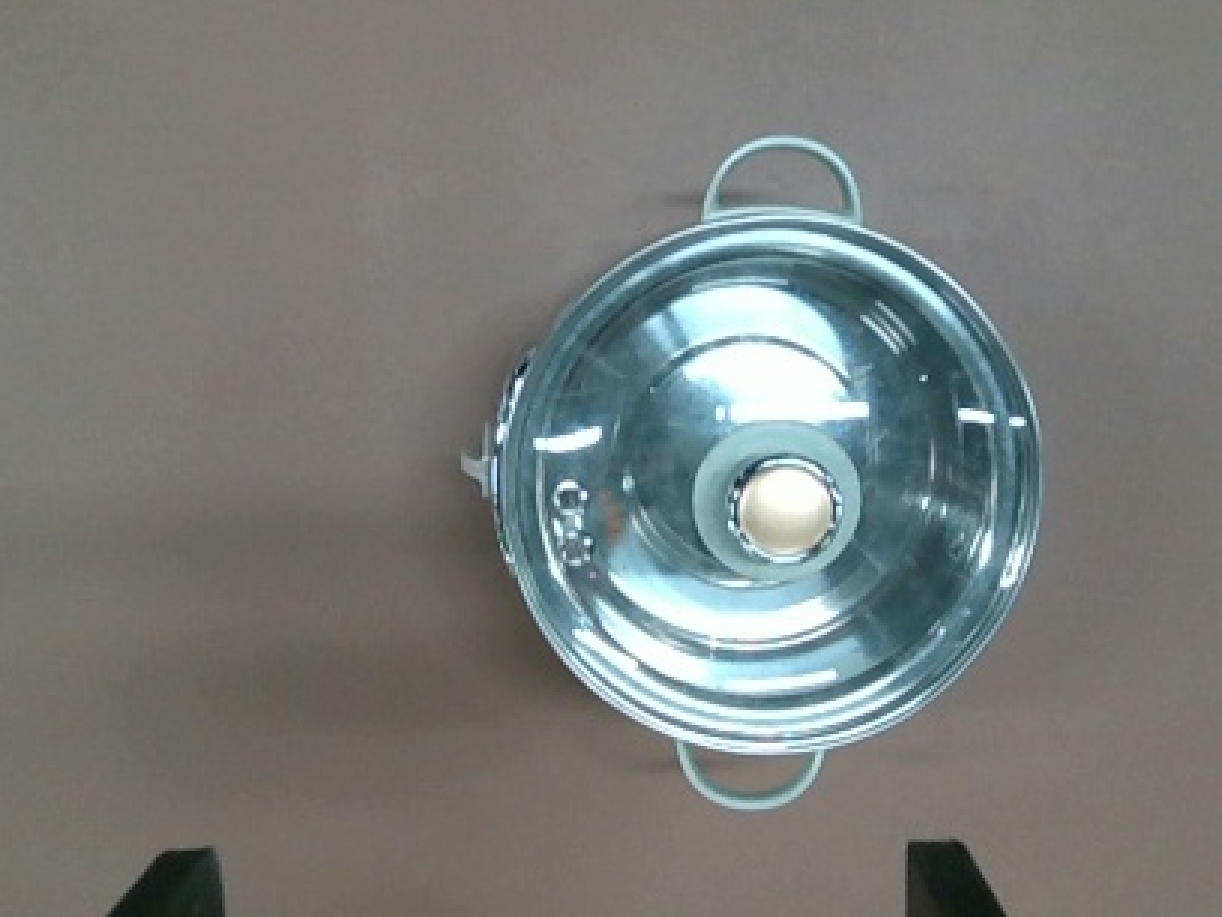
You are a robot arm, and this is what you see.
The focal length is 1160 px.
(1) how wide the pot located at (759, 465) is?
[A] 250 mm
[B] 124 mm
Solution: [A]
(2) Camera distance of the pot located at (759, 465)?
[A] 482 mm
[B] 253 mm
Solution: [A]
